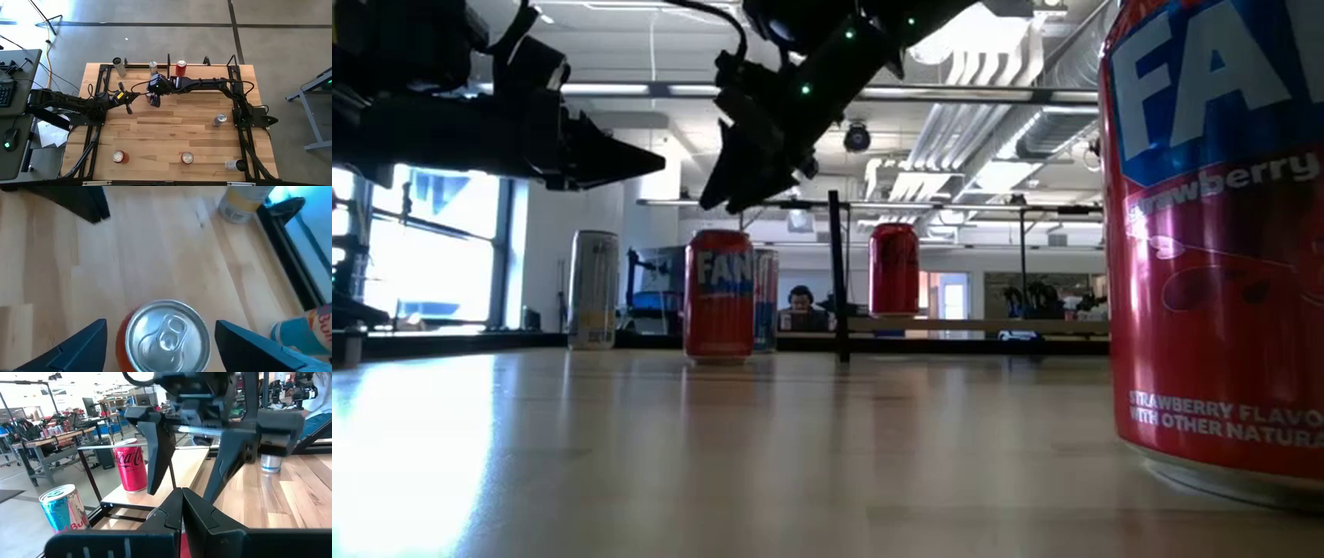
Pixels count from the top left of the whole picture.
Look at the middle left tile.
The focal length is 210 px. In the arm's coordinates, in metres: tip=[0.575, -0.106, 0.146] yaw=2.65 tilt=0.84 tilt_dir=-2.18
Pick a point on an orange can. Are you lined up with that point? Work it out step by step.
Orange can: at (163, 341)
Going straight down, the gripper lands at: (159, 339)
Gap right in the picture ≈ 0.002 m
Gap up in the picture ≈ -0.002 m
Picture right, in the arm's axes = (cos(yaw), sin(yaw)) = (cos(2.65), sin(2.65)) = (-0.882, 0.472)
Picture up, in the arm's axes = (-sin(yaw), cos(yaw)) = (-0.472, -0.882)
Move = gap right × picture right + gap up × picture up = 0.002 × (-0.882, 0.472) + (-0.002) × (-0.472, -0.882) = (-0.001, 0.003) m
Target = tip + move = (0.575, -0.106) + (-0.001, 0.003) = (0.574, -0.103) m
Distance to move = √((-0.001)² + 0.003²) = 0.003 m
Lined up (within 0.02 m)? 0.003 < 0.02, so yes
